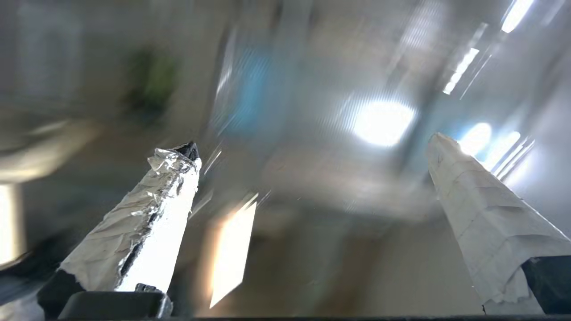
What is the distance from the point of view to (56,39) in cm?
66.3

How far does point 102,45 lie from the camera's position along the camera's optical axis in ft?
2.27

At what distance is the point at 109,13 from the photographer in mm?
674

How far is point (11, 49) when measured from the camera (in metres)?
0.66

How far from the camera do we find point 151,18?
0.69 metres

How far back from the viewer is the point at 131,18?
68.5 cm

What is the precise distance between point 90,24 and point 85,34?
0.03m

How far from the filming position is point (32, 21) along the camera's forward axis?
0.64 meters

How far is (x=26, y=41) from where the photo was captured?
25.59 inches

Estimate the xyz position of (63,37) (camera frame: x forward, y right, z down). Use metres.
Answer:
(0.665, -0.523, -0.300)

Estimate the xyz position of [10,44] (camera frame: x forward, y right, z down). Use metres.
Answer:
(0.653, -0.634, -0.278)

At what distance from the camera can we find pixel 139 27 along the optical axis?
0.70 metres

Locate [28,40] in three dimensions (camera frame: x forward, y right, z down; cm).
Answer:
(65.0, -59.0, -28.6)
